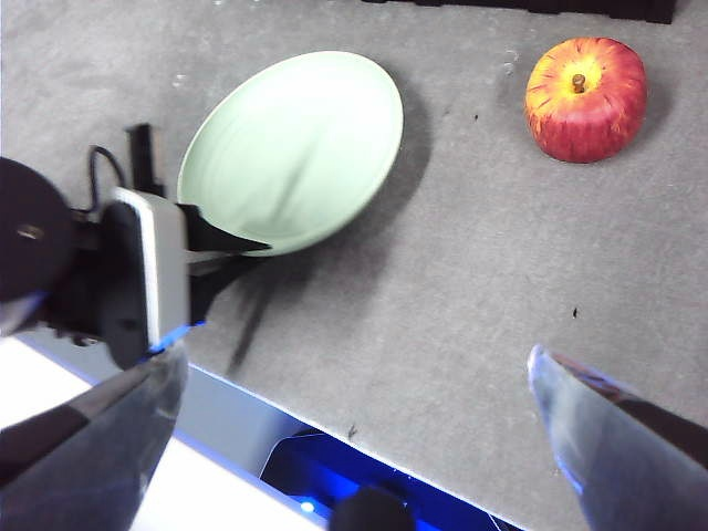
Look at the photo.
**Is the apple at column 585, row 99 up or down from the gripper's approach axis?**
Up.

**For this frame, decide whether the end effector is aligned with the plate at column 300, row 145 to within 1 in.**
No.

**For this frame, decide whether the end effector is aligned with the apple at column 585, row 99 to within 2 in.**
No.

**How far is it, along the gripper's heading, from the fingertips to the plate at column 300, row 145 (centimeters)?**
32.4 cm.

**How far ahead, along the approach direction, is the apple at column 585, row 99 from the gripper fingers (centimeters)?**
18.7 cm.

